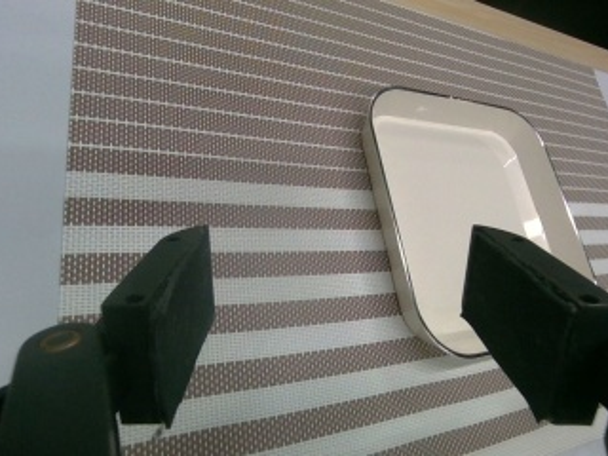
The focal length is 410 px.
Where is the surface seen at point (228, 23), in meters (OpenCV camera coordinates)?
(-0.041, -0.111, 0.222)

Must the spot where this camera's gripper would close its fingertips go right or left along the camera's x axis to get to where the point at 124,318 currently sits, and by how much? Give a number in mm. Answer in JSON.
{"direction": "left", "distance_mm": 37}

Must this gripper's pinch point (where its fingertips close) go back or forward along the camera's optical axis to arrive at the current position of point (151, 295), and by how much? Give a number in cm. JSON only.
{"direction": "back", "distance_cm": 4.5}

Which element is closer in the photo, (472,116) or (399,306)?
(399,306)

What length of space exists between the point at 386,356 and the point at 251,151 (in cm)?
11.7

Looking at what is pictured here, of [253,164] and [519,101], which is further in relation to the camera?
[519,101]

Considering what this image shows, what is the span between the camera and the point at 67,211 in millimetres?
154

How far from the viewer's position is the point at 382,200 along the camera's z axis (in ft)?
0.698

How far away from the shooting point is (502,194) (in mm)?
276

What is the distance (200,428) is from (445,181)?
0.193 metres

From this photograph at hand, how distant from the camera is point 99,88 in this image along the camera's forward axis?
0.579 feet

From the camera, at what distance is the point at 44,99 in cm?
16.4

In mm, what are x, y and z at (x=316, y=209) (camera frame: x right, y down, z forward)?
(6, -9, 206)

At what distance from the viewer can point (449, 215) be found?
24.6 centimetres

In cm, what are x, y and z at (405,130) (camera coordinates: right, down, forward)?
(6.2, -6.0, 25.3)

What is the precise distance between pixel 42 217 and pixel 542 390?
0.162 metres

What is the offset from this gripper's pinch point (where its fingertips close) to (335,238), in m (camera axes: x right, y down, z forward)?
(0.007, -0.002, 0.091)

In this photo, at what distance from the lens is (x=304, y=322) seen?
182mm

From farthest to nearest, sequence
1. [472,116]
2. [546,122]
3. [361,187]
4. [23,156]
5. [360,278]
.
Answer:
[546,122]
[472,116]
[361,187]
[360,278]
[23,156]

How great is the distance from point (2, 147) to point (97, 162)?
0.032 m

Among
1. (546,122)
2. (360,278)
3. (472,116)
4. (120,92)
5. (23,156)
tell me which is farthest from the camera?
(546,122)

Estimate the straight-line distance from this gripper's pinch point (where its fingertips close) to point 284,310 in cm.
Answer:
7.4

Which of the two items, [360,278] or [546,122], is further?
[546,122]

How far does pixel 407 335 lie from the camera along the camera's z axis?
8.04 inches

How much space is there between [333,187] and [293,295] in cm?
6.3

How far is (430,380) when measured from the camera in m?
0.201

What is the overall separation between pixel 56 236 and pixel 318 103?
148 mm
